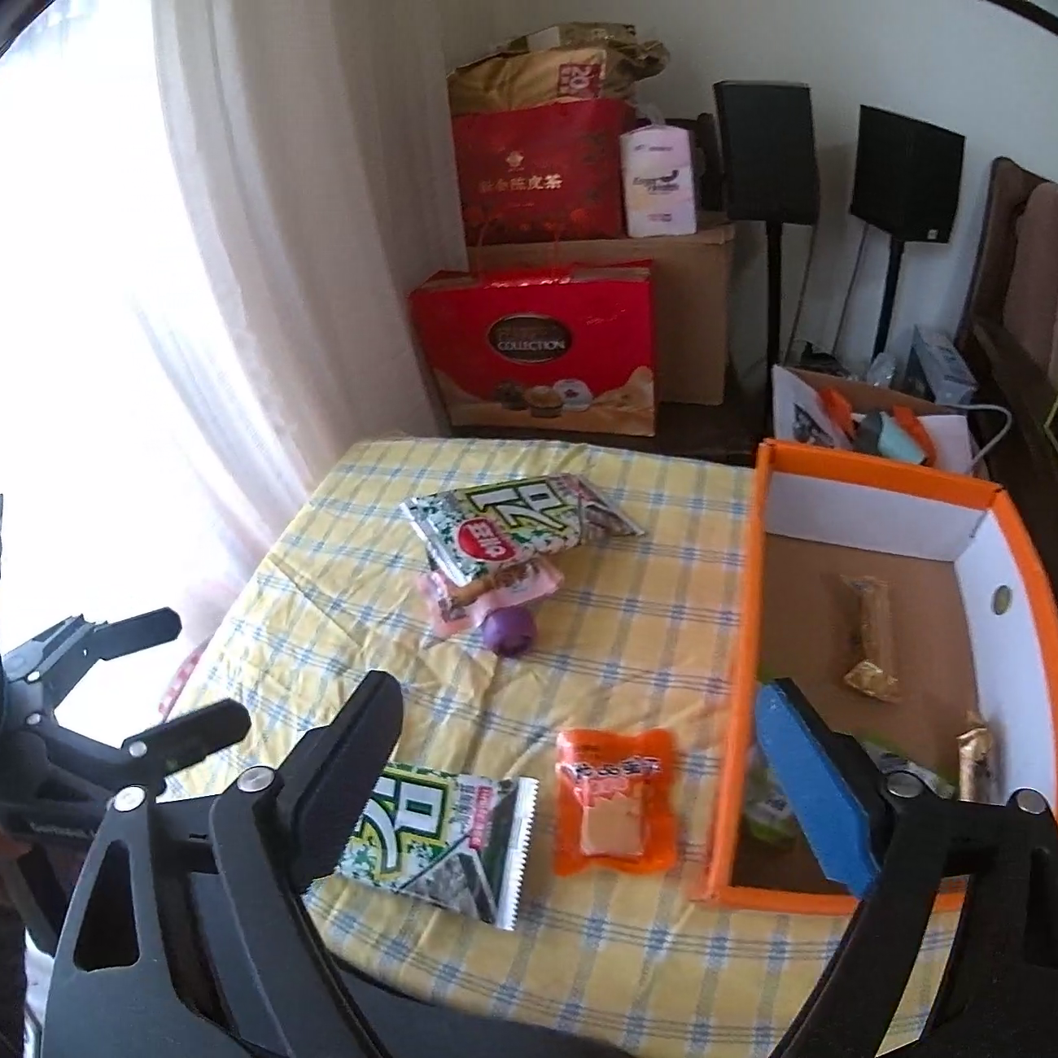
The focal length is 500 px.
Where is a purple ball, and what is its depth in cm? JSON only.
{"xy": [509, 630], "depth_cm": 27.4}
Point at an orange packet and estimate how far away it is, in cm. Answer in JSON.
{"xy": [617, 820], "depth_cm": 21.0}
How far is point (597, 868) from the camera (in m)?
0.202
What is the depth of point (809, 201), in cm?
54.0
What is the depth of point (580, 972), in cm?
16.6
